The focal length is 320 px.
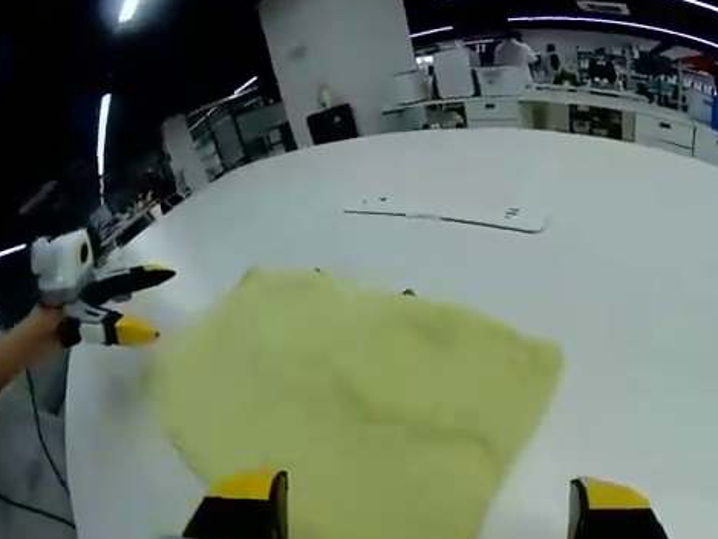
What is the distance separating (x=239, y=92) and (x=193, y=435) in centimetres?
583.0

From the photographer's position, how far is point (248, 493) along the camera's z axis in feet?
0.249

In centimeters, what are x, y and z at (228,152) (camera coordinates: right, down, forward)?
(-237.7, -214.9, 523.2)

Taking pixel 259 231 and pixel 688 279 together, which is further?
pixel 259 231

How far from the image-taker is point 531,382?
166mm

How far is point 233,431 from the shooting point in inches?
8.06

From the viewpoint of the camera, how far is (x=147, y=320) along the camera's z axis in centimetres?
45.3

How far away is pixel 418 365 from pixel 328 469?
8.6 cm

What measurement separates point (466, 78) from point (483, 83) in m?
0.143

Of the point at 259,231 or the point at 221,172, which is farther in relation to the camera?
the point at 221,172

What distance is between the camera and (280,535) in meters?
0.069

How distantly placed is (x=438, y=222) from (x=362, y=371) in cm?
23.3

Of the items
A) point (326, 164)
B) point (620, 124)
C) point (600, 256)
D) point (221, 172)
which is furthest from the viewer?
point (221, 172)

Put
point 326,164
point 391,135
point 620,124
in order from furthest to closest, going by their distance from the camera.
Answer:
point 620,124 → point 391,135 → point 326,164

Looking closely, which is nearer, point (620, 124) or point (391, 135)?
point (391, 135)

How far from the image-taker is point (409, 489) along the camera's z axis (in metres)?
0.135

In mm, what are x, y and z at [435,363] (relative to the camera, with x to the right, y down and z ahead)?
(47, 59, 191)

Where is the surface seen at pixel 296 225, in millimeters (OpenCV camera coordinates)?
(-103, -73, 521)

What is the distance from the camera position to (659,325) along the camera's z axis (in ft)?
0.531

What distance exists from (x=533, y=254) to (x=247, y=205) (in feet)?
2.274

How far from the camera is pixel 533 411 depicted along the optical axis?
152mm

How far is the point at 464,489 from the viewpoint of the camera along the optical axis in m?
0.127

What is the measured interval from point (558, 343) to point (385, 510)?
157 millimetres
